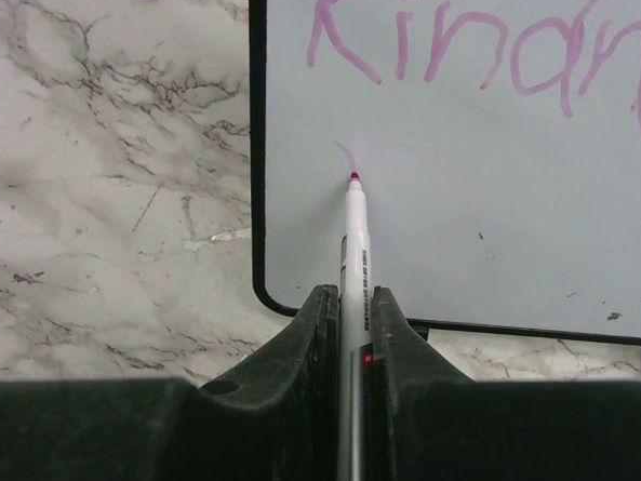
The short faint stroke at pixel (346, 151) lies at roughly 18.1 centimeters from the camera.
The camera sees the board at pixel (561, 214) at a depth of 19.0 centimeters.
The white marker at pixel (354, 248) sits 15.5 centimeters from the camera.
